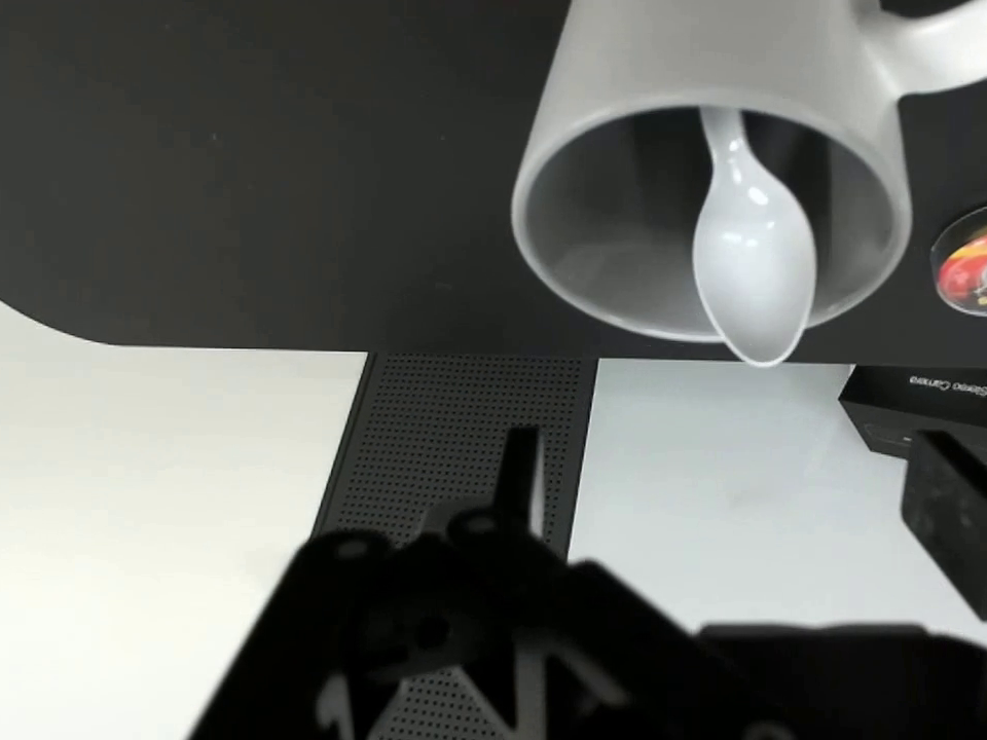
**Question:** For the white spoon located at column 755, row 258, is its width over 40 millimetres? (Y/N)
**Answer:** N

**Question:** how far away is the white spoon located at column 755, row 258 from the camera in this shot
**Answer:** roughly 0.180 metres

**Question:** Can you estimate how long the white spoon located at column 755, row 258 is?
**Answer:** roughly 0.049 metres

